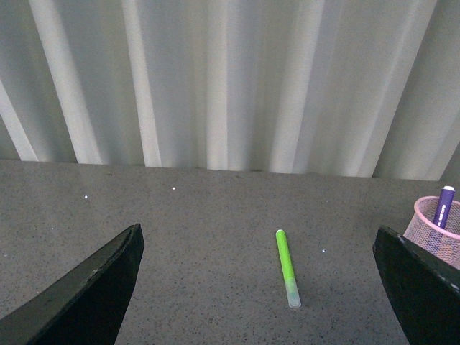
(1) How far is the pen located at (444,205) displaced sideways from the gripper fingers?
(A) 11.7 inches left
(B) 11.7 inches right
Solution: B
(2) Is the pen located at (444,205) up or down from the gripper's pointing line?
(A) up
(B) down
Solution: B
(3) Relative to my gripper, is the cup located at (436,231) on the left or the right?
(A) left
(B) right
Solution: B
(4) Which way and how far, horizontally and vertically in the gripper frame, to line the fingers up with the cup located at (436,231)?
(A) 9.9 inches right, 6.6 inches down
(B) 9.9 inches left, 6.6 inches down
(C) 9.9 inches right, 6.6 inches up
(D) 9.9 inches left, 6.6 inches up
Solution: A
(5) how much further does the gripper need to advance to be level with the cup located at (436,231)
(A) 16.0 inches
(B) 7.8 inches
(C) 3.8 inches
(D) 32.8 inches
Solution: B
